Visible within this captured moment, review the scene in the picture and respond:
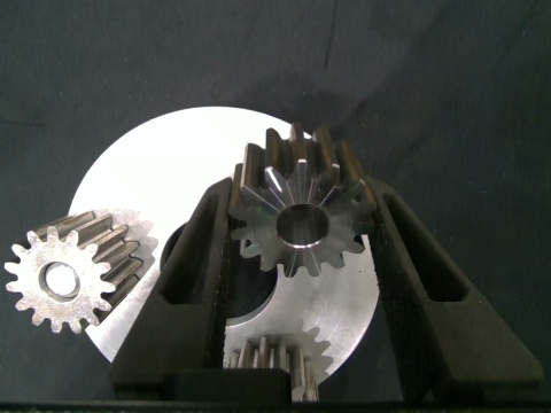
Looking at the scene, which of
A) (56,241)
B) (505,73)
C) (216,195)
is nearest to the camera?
(216,195)

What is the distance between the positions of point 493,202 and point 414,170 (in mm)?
36

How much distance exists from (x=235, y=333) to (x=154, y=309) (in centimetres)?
9.5

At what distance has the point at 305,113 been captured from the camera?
0.501 feet

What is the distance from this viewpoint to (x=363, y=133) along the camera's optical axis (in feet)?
0.504

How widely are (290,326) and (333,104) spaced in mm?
95

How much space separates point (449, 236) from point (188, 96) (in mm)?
125

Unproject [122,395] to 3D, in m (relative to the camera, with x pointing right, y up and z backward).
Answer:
(-0.026, -0.033, -0.063)

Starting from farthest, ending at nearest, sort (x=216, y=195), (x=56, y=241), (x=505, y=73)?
(x=505, y=73) → (x=56, y=241) → (x=216, y=195)

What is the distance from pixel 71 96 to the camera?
6.06 inches

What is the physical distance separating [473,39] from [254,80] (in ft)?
0.284

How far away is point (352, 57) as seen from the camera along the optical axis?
0.148m

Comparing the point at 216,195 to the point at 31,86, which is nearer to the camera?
the point at 216,195

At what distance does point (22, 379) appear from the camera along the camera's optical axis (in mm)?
181

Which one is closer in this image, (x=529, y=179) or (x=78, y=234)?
(x=78, y=234)

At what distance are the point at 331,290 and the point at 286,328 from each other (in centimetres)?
2.5

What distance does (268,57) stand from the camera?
5.87 inches

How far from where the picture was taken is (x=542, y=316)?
16.7cm

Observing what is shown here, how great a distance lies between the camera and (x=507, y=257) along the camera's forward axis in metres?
0.163

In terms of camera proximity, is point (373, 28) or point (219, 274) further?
point (373, 28)

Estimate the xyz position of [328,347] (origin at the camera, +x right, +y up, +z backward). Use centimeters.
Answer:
(2.3, -6.1, -16.2)

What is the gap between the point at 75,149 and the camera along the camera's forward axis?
0.158 meters

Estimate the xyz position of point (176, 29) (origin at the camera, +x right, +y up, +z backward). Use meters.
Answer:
(-0.040, 0.071, -0.148)
